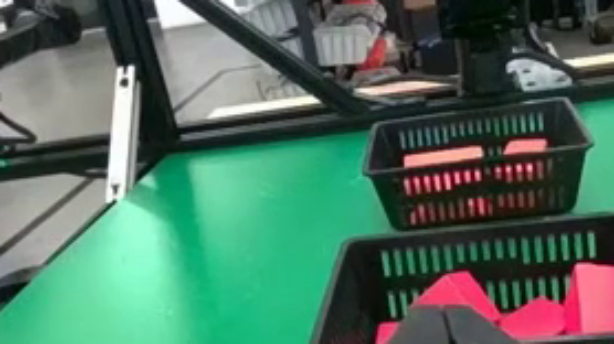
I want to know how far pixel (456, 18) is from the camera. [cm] 67.8 cm.
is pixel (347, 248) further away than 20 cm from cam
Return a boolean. True
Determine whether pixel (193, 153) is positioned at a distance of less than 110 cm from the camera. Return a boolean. True
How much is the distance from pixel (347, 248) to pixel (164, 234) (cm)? 24.5 cm.
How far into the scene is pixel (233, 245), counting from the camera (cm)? 52.8 cm.
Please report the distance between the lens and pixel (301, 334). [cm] 40.3 cm.
